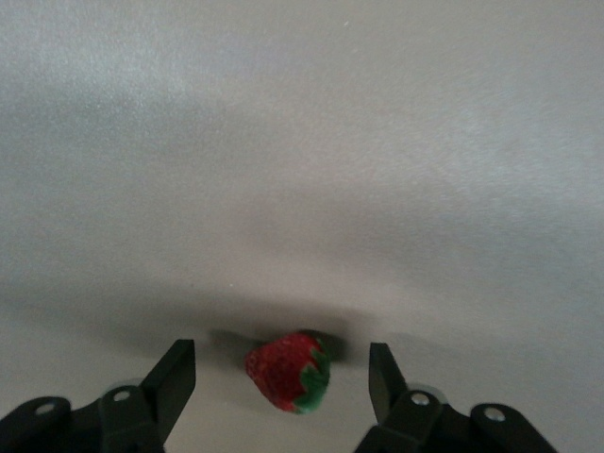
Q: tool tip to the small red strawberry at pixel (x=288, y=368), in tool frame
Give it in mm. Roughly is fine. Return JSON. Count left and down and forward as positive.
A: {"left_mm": -4, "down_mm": -9, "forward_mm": -18}
